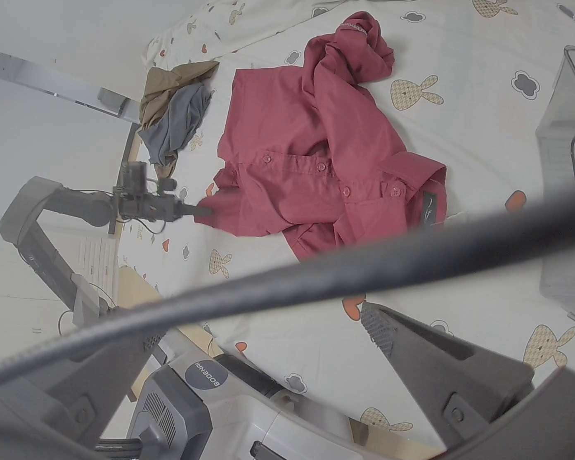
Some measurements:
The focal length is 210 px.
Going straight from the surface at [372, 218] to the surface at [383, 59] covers 0.285 metres.
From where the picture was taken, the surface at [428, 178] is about 0.211 metres away.
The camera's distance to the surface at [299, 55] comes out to 0.401 metres.
